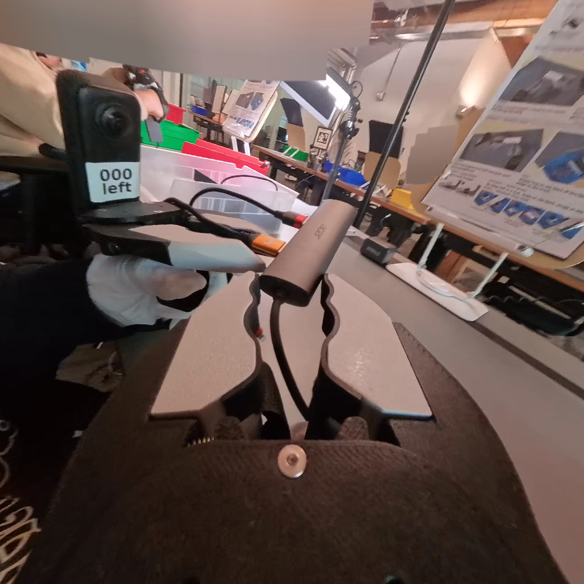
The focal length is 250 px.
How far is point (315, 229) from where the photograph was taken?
0.509 feet

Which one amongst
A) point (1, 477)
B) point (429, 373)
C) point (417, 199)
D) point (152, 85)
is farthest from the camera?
point (152, 85)

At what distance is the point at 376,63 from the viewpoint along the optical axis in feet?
15.635

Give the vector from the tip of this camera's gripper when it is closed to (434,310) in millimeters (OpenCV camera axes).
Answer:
(294, 45, 359)

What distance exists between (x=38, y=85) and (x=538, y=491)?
1095mm

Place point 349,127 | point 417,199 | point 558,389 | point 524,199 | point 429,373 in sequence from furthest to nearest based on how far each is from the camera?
point 349,127, point 417,199, point 524,199, point 558,389, point 429,373

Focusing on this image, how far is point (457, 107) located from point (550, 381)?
18.143 feet

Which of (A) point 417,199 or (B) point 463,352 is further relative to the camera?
(A) point 417,199

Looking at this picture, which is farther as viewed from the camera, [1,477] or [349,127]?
[349,127]

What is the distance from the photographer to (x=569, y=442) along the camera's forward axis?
29.9 cm

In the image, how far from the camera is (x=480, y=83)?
410.3 centimetres

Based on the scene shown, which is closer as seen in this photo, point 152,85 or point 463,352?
point 463,352

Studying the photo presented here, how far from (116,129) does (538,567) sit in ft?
0.867

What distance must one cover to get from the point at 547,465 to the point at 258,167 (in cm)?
94.1

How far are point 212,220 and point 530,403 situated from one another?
47.0cm

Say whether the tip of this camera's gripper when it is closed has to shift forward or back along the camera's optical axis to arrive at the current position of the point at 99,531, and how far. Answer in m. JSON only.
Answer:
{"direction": "back", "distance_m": 0.104}

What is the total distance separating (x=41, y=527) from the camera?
13.3 cm

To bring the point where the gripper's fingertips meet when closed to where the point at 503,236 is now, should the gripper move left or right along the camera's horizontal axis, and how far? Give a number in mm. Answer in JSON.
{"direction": "right", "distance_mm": 409}

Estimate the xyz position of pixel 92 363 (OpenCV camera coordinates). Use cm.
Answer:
(-77.4, 27.6, 95.2)

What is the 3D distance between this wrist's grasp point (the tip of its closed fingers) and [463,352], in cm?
39.2

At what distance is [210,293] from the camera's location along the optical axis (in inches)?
8.00

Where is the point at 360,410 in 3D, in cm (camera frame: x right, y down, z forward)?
(1.8, 3.2, 6.5)

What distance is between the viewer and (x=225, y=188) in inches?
16.06

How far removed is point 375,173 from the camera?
163.6cm

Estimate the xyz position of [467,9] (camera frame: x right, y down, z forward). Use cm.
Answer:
(254.7, -410.6, 356.6)

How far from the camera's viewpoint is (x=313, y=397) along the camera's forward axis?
23.8cm

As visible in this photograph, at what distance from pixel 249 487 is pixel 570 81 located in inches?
29.79
